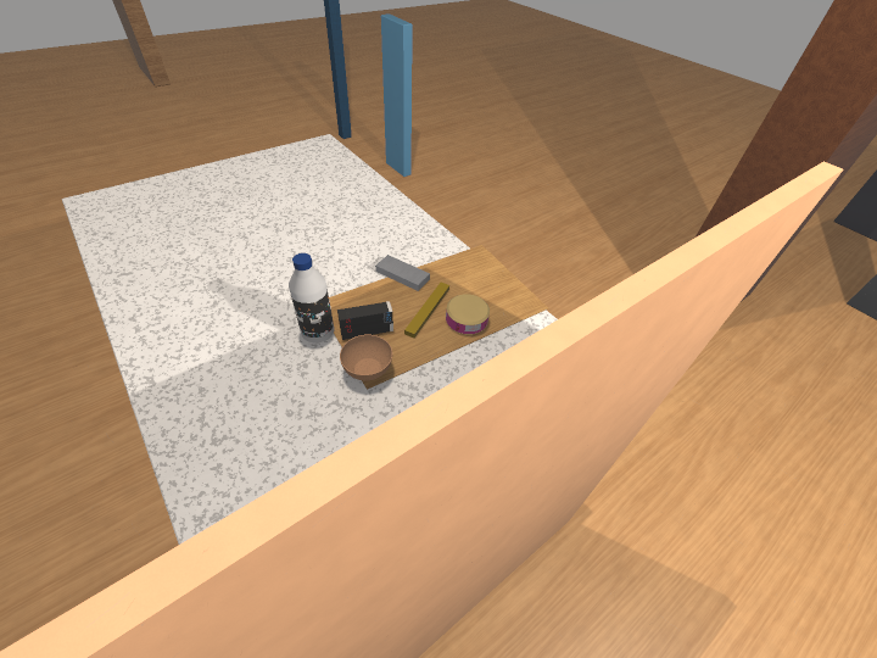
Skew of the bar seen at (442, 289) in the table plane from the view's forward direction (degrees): 23
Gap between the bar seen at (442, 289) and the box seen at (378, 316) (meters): 0.02
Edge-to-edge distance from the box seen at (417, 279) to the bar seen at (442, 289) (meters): 0.03
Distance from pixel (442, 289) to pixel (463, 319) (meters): 0.12
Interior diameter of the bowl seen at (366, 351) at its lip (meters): 0.09
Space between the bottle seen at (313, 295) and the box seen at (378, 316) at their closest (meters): 0.01
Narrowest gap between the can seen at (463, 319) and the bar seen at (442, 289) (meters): 0.03
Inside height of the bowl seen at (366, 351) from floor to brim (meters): 0.04
